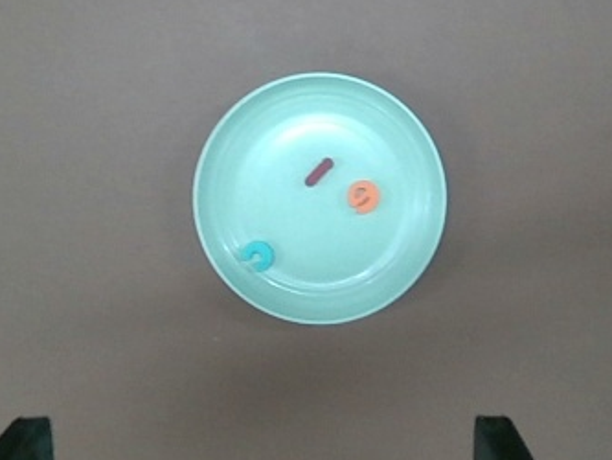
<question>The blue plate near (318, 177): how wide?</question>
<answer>20 cm wide.</answer>
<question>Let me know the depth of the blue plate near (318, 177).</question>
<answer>57 cm from the camera.</answer>
